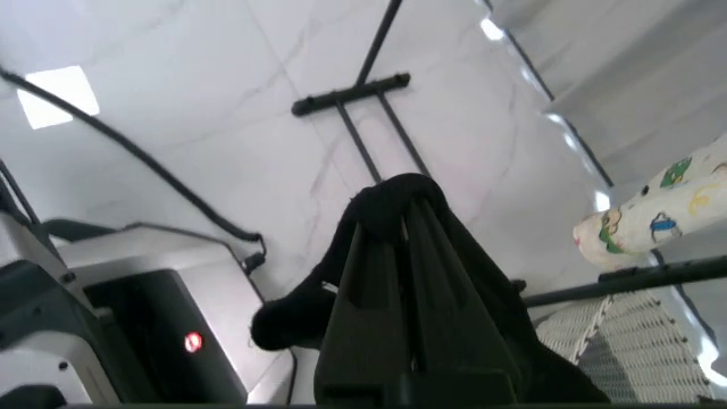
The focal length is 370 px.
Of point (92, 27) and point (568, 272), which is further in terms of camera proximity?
point (568, 272)

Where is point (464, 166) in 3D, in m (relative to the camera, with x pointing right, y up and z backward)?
(0.334, 0.120, -1.177)

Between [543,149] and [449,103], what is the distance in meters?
0.391

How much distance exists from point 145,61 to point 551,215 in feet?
4.300

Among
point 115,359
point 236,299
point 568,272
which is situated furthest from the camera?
point 568,272

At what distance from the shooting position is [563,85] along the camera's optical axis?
134.5cm

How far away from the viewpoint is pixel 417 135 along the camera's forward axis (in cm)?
116.0

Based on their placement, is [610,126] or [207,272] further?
[610,126]

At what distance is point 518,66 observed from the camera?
1.406 m

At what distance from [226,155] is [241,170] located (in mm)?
57

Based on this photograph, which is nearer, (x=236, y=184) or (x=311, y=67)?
(x=236, y=184)

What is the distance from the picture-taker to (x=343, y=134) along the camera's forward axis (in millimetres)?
1079

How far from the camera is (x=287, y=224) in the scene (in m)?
0.948

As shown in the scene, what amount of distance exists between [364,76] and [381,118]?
0.497 feet

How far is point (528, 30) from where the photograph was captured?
4.512 ft

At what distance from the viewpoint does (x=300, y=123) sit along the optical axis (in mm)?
1048

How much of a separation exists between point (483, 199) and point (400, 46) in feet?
1.948

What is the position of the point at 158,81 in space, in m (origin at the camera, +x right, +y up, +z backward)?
(-0.533, 0.324, -0.963)

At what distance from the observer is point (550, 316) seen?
0.711 metres

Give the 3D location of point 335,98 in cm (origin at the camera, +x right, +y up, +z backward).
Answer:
(-7.1, 30.8, -107.0)

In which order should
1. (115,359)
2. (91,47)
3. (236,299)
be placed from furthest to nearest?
1. (91,47)
2. (236,299)
3. (115,359)

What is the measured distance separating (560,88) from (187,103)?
1280mm

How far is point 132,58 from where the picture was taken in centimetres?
96.0
